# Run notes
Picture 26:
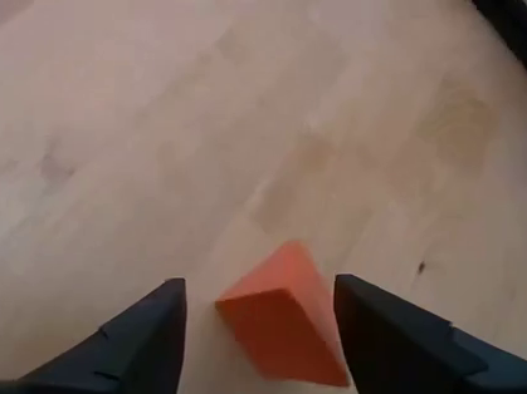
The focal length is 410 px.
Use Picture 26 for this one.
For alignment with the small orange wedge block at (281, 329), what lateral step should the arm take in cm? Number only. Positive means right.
0.7

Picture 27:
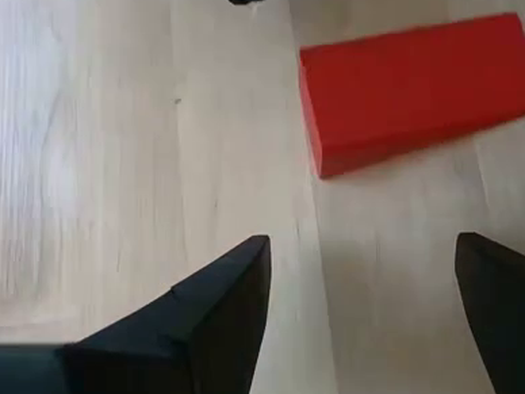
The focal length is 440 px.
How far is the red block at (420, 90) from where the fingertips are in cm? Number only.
4.5

